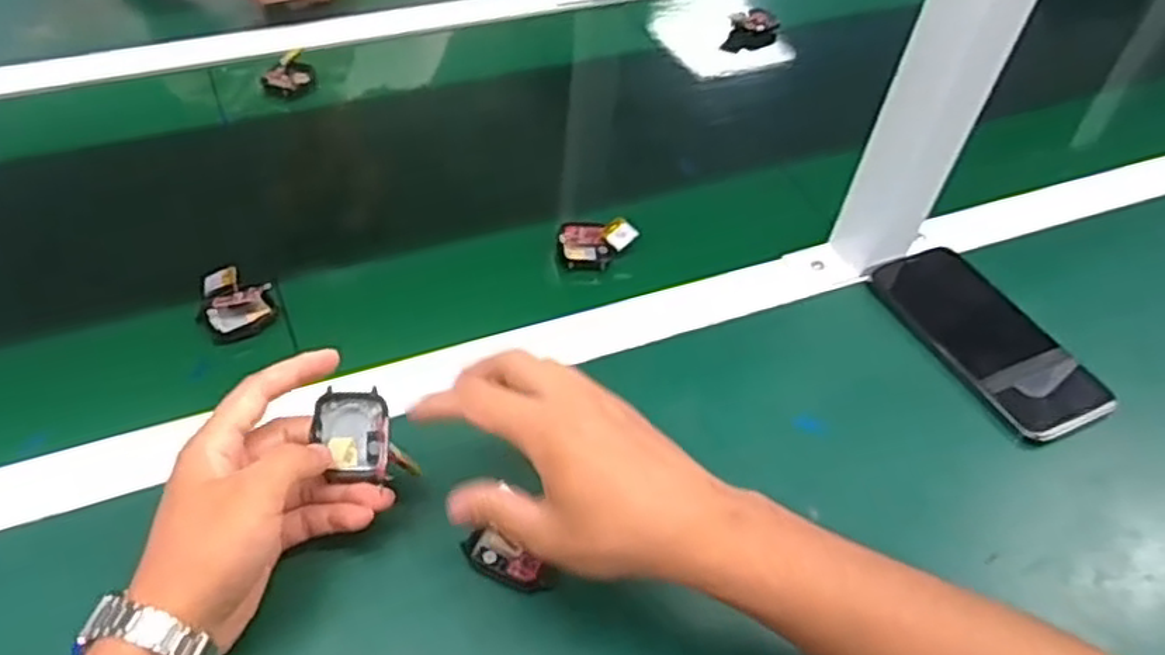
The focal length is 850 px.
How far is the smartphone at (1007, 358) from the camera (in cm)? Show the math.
Edge pixels: (894, 260), (1081, 427)
Actual span across the line of sight ≈ 16.9 cm
Apparent span = √((1081 − 894)² + (427 − 260)²) = 251 px
Depth = focal length × actual span / apparent span = 850 × 16.9 / 251 = 57.2 cm
